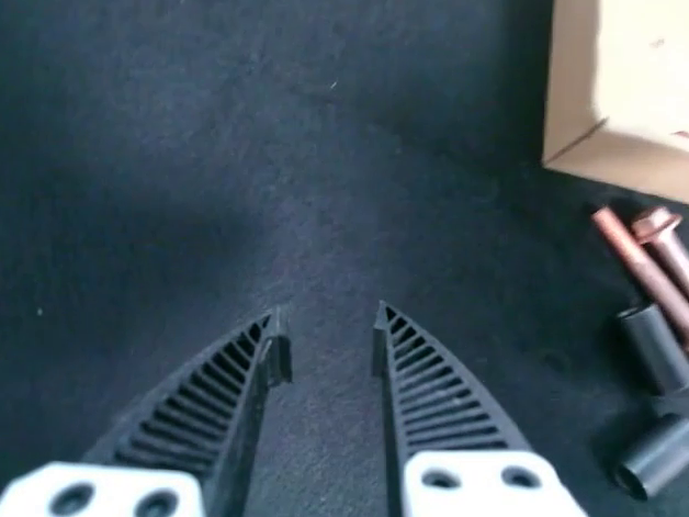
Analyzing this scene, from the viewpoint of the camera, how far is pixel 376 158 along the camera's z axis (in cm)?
19.6

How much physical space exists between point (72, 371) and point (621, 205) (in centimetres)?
21.6

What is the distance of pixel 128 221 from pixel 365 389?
10.4 centimetres

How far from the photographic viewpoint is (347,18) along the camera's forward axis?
208mm

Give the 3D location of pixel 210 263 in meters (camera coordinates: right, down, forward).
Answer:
(-0.049, 0.002, 0.179)

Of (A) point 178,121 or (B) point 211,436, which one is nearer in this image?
(B) point 211,436

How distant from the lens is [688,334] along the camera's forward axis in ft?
0.615

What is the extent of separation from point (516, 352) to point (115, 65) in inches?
7.43

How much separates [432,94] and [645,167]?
8.4cm

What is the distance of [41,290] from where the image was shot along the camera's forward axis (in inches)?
6.67

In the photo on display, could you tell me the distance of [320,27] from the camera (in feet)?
0.675

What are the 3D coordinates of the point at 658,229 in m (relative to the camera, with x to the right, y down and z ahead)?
(0.118, -0.011, 0.192)

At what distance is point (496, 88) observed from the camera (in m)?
0.216

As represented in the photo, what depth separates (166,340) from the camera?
17.1cm

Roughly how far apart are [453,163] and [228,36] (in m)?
0.104

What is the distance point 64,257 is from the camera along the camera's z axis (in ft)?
0.567

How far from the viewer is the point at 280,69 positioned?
20.0 cm

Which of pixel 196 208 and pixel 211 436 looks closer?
pixel 211 436

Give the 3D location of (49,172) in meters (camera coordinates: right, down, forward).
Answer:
(-0.107, -0.031, 0.179)

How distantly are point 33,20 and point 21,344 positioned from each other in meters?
0.126
